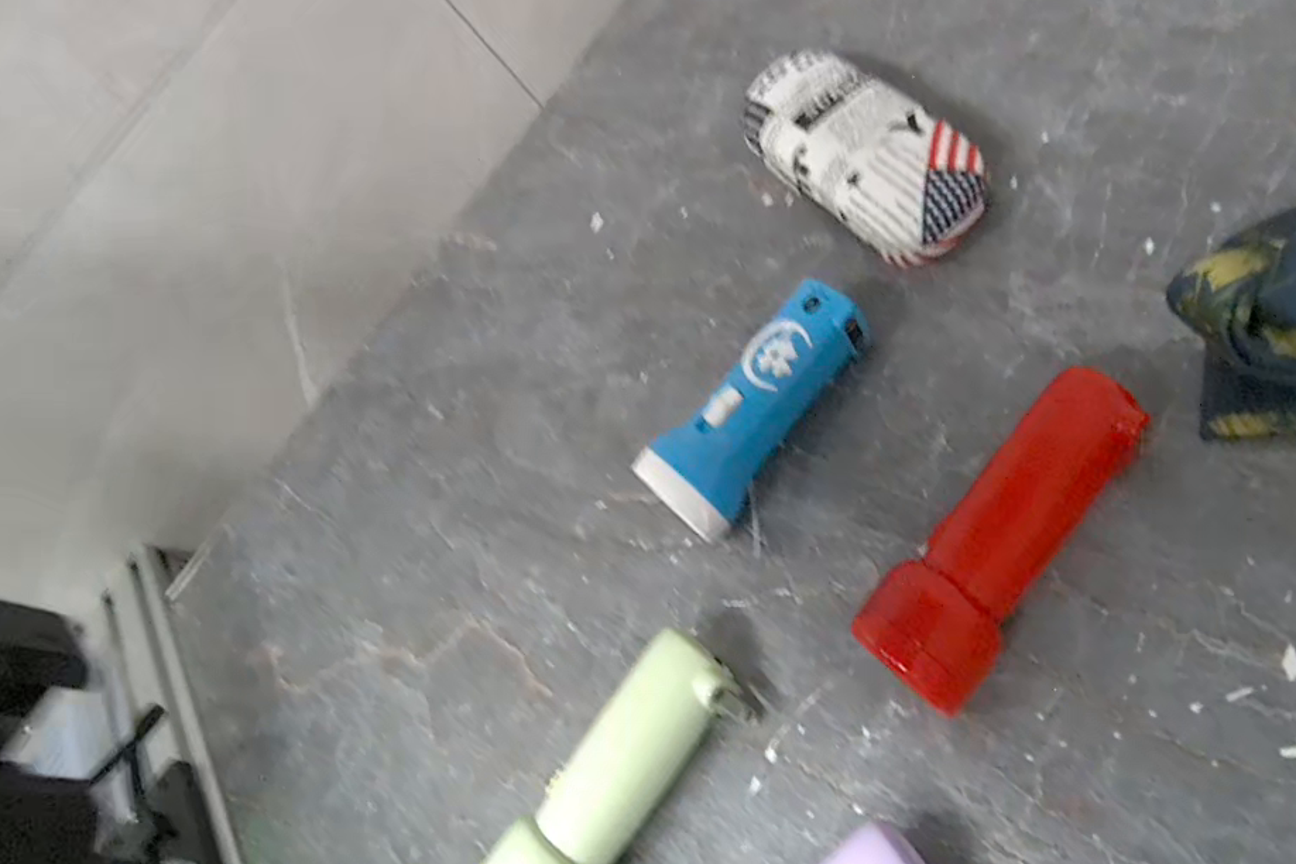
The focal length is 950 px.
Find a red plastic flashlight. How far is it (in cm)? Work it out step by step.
Location: (925, 624)
Edge pixels: (898, 675), (1113, 381)
Size in the image = √((1113 - 898)² + (675 - 381)²) = 364 px
True size ≈ 11.6 cm
Depth = focal length × true size / size in the image = 950 × 11.6 / 364 = 30.3 cm
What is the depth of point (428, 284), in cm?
65.7
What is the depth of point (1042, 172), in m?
0.408
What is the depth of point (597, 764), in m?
0.361
